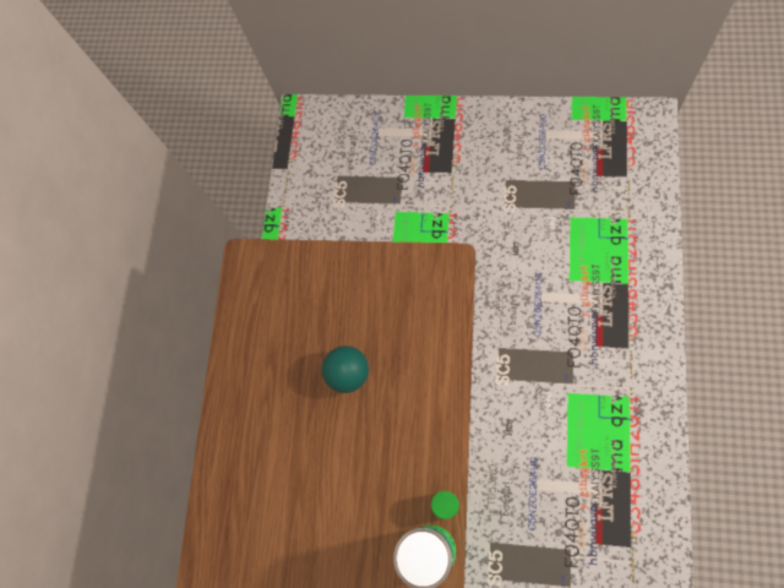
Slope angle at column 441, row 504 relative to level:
0°
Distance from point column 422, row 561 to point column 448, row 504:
4.1 inches
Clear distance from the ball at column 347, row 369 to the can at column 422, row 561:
6.4 inches
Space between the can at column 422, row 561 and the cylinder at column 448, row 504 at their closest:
0.4 inches
